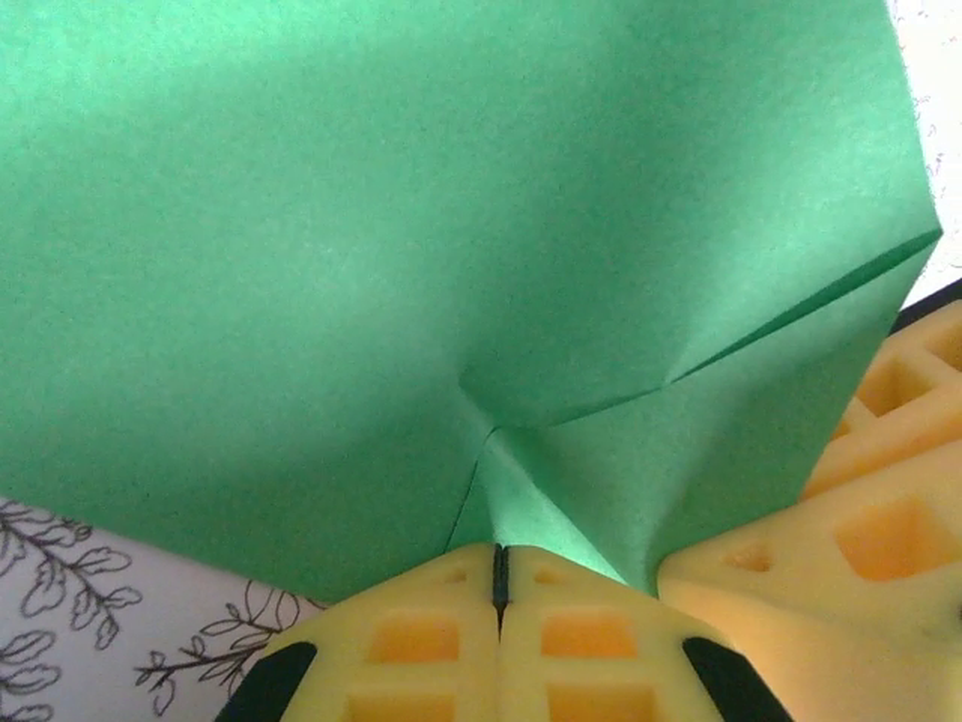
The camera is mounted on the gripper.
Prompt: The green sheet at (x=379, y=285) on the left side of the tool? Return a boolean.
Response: True

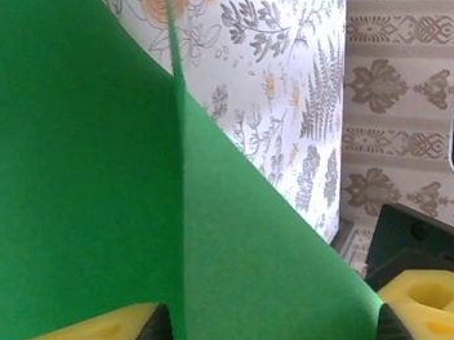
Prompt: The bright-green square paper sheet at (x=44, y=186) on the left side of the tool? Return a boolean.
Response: True

